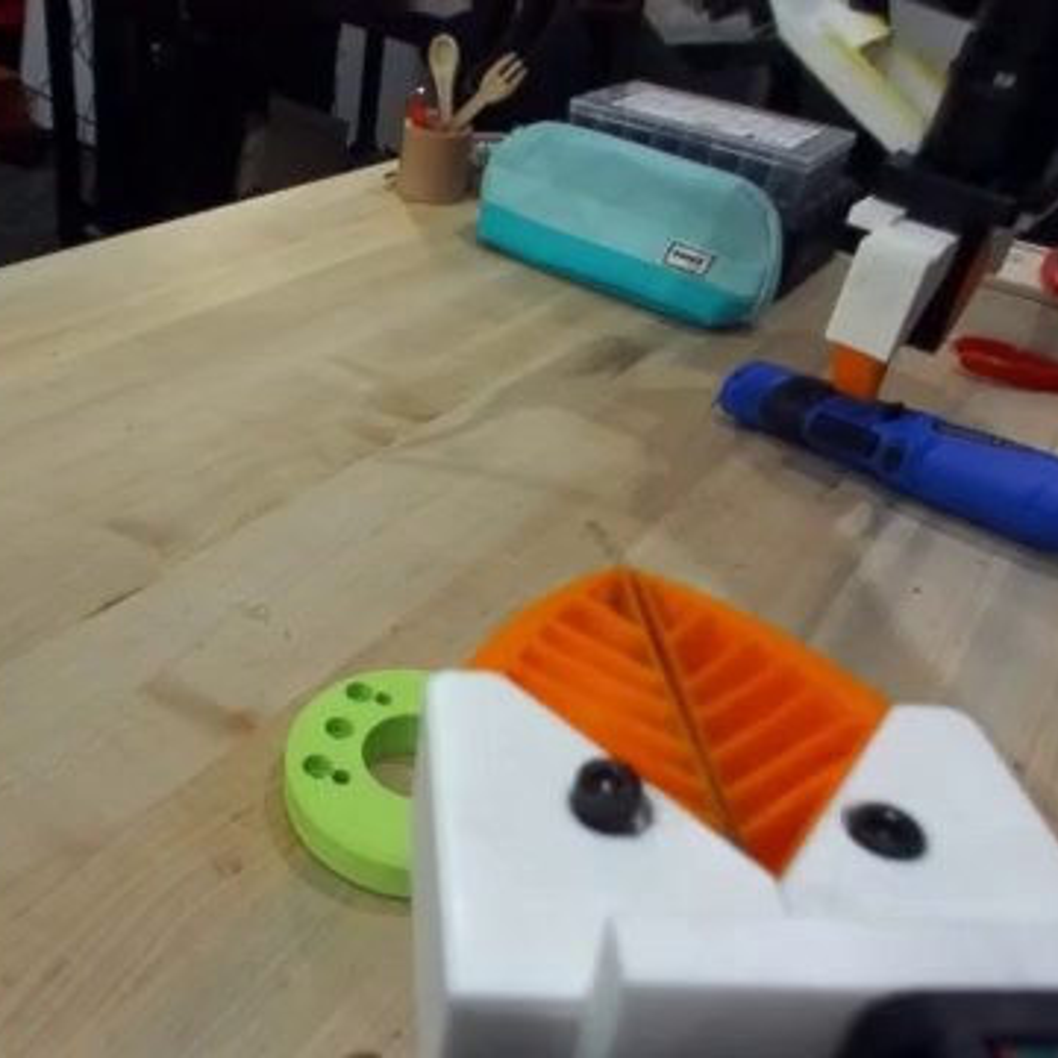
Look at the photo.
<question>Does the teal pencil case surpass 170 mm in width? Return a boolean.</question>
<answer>false</answer>
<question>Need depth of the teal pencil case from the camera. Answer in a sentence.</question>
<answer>The depth is 716 mm.</answer>
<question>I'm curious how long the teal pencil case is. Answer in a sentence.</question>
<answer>I'd guess 216 mm.</answer>
